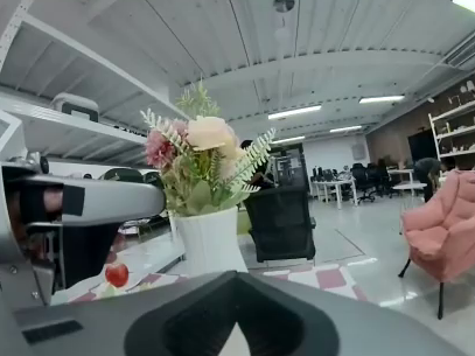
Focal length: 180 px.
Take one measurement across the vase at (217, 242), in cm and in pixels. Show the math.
Real span ≈ 6.0 cm
Endpoints: (184, 248), (237, 239)
Span in the image = sqrt((237 - 184)^2 + (248 - 239)^2) = 54 px
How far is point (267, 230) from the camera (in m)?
1.37
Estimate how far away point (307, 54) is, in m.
2.27
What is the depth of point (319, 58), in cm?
229.6
